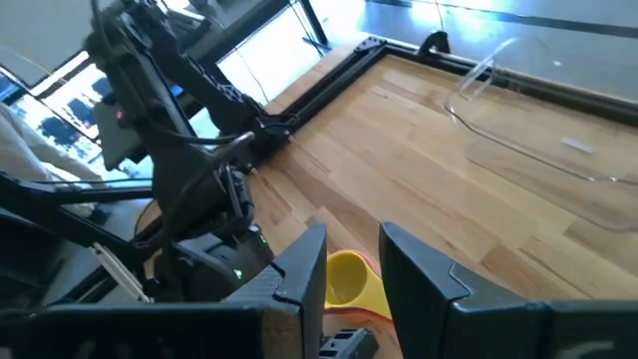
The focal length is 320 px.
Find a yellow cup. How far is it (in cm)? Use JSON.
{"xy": [353, 284], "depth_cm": 41.4}
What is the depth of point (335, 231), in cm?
52.7
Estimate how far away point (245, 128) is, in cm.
67.1
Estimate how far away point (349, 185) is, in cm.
57.4
